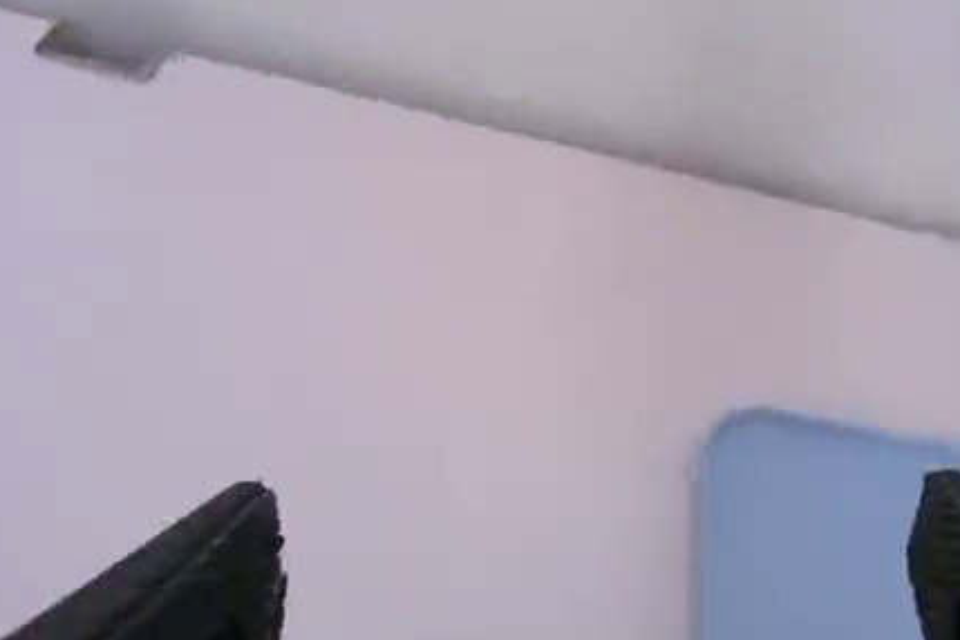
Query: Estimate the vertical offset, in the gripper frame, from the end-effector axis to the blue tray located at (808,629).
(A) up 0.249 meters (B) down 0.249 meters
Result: B
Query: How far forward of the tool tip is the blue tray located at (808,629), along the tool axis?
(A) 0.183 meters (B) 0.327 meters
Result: A
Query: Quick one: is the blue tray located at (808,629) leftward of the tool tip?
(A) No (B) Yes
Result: A
